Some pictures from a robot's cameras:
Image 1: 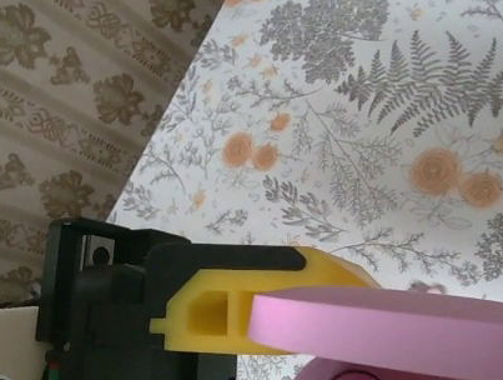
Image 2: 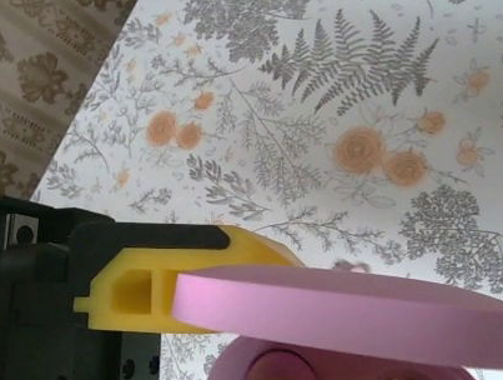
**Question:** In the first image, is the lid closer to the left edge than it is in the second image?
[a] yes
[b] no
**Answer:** b

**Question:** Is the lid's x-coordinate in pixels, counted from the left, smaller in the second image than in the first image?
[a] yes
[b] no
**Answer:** a

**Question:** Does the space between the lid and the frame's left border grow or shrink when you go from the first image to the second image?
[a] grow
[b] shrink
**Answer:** b

